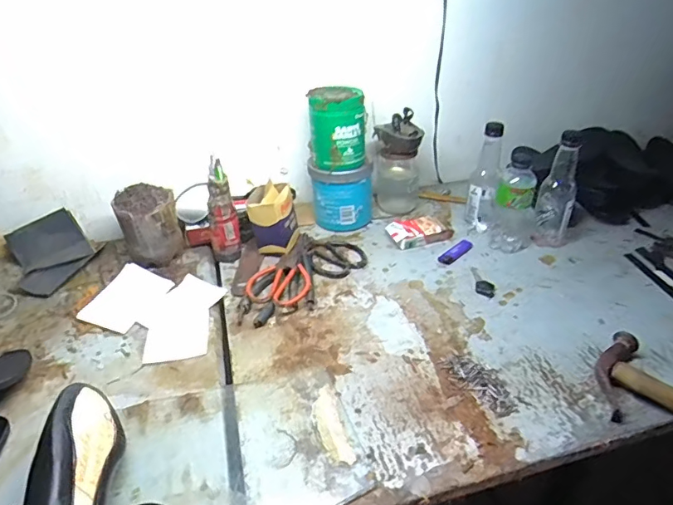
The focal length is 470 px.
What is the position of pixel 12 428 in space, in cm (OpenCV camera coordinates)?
(-39.1, 21.1, 56.2)

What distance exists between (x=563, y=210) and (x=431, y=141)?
0.270m

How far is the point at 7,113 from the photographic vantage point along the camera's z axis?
76.2 centimetres

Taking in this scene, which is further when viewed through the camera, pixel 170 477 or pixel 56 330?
pixel 56 330

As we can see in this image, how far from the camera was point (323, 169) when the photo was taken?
82.7 centimetres

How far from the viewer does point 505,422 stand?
21.23 inches

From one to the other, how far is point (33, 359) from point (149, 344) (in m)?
0.157

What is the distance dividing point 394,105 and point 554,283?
427 mm

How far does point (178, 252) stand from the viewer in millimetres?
839

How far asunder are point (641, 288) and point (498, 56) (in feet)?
1.662

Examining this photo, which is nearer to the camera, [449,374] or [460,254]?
[449,374]

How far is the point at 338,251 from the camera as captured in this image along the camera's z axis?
82.9 cm

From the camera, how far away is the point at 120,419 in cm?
55.6

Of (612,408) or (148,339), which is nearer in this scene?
(612,408)

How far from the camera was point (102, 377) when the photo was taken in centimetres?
62.4

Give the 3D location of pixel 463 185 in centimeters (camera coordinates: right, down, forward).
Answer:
(27.4, -14.4, 100.6)

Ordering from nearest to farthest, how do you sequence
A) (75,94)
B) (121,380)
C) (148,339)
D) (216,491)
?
(216,491)
(121,380)
(148,339)
(75,94)

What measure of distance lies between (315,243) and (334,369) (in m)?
0.292

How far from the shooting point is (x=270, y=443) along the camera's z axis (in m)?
0.527

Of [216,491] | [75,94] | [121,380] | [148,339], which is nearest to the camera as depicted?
[216,491]

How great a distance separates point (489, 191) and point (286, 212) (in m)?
0.365

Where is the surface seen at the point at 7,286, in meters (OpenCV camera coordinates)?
(-0.558, 0.058, 0.791)

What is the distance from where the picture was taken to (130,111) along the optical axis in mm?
823
